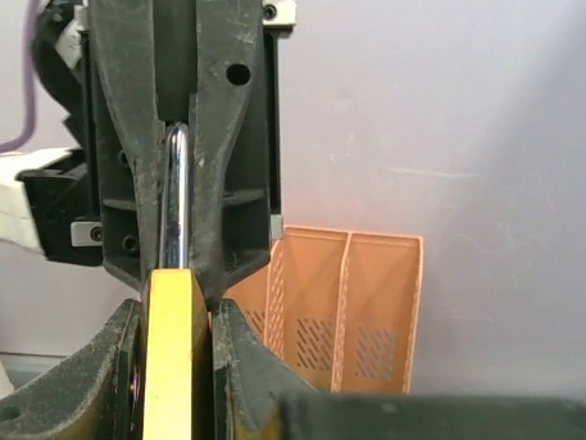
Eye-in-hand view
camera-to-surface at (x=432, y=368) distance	844 millimeters
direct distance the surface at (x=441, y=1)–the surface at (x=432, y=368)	500 millimeters
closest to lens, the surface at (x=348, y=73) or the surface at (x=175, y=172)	the surface at (x=175, y=172)
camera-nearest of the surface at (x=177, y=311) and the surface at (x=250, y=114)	the surface at (x=177, y=311)
